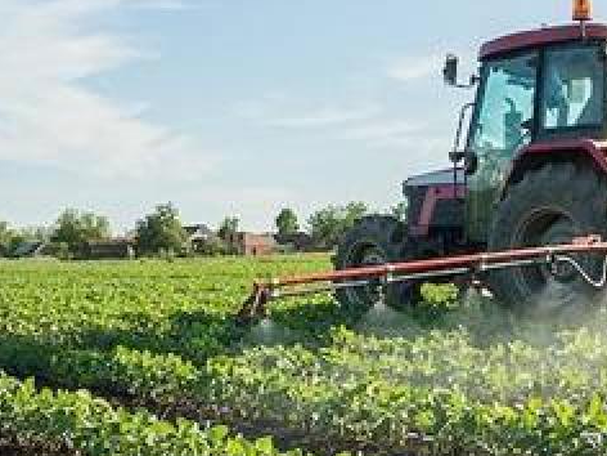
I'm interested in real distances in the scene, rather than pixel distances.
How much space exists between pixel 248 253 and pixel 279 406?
2754 inches

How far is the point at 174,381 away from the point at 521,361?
8.23ft

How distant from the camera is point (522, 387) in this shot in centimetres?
700

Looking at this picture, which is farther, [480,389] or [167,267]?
[167,267]

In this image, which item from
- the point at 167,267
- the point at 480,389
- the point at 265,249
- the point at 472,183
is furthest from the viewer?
the point at 265,249

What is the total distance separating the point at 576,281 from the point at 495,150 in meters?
1.91

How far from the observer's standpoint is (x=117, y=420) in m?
6.26

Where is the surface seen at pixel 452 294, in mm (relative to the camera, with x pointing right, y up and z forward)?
(1701, -755, 13094)

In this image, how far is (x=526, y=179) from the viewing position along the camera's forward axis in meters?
9.80

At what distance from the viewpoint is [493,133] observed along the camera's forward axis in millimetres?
10630

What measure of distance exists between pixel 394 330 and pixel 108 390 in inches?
97.0

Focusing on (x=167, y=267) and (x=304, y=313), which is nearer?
(x=304, y=313)

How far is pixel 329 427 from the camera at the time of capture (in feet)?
22.5

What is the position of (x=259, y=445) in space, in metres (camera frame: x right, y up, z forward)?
(-0.20, -1.00, 5.29)

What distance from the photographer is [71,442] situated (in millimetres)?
6795

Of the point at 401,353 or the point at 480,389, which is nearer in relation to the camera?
the point at 480,389

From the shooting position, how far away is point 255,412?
7671 millimetres

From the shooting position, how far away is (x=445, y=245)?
11562 millimetres

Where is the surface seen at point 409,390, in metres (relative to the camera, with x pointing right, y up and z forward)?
(0.59, -0.91, 6.38)

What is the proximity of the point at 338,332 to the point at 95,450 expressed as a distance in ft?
11.6

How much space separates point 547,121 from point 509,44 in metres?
0.77

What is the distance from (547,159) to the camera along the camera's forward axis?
9.99 m

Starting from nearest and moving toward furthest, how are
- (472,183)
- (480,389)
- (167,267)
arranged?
(480,389)
(472,183)
(167,267)
